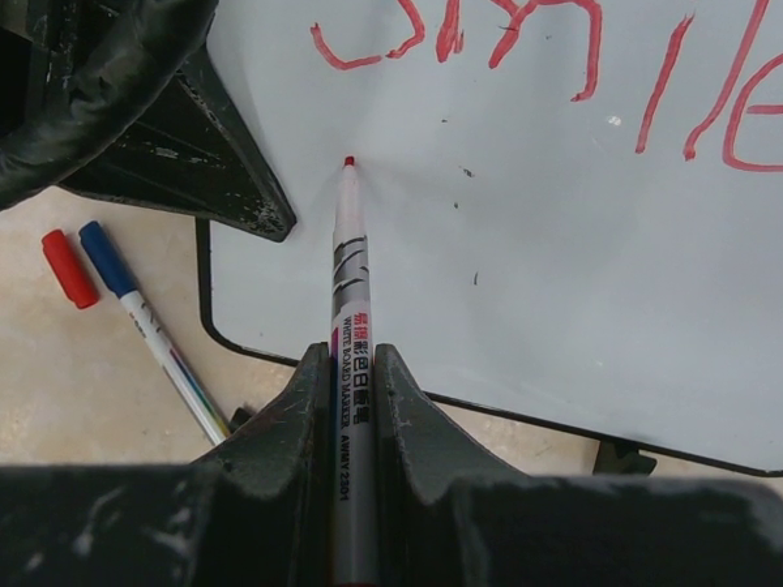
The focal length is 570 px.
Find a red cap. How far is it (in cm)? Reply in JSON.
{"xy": [71, 274], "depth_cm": 28.8}
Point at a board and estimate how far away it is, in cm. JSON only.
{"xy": [628, 127], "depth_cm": 16.6}
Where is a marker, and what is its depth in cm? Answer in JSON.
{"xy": [98, 247], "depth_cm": 28.8}
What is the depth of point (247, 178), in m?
0.186
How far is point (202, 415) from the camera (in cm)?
28.4
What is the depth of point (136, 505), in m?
0.033
